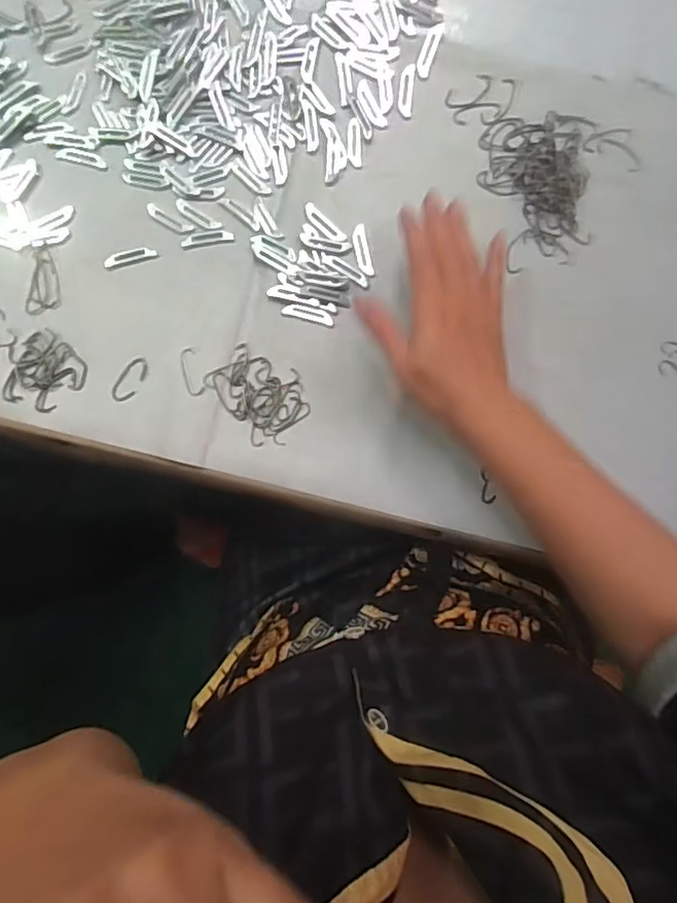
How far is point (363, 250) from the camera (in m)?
0.454
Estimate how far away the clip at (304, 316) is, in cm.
45.6
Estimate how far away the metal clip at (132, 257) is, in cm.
46.3
